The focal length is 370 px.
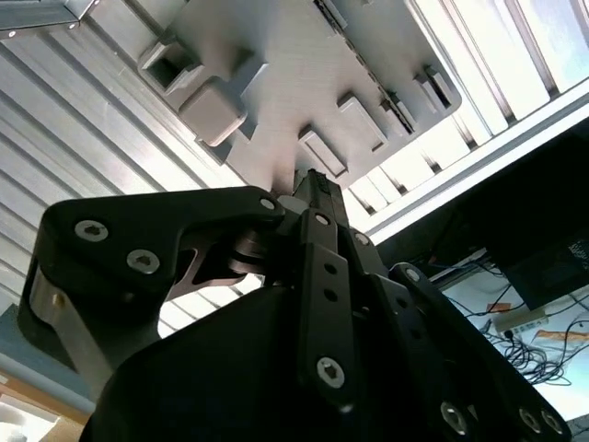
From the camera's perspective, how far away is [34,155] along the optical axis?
1.230ft

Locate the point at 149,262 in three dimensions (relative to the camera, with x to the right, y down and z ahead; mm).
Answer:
(-31, 10, 78)

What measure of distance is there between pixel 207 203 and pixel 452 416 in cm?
7.7

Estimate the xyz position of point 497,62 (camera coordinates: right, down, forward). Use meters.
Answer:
(0.178, -0.136, 0.314)

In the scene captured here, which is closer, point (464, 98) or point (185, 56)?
point (185, 56)

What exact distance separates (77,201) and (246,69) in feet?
0.78

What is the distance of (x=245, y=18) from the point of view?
29.9 centimetres

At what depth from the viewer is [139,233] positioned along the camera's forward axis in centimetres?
8.4

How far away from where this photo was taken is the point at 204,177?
0.38 metres

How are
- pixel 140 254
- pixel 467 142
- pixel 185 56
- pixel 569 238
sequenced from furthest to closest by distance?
pixel 569 238
pixel 467 142
pixel 185 56
pixel 140 254

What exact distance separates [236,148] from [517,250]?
99.5 cm

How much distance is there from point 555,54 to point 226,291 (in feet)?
1.38

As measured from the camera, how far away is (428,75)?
0.31 meters

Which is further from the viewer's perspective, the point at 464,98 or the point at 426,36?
the point at 464,98

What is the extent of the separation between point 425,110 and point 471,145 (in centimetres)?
6.6

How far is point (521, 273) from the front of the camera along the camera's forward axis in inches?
40.91

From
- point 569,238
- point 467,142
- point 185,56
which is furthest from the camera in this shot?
point 569,238

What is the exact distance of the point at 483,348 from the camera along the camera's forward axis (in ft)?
0.31

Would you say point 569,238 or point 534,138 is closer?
point 534,138

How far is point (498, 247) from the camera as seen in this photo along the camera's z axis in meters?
1.10

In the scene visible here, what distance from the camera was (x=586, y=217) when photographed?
929mm

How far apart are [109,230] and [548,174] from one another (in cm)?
131.4

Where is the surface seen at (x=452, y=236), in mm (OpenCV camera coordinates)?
(586, 67, 1342)
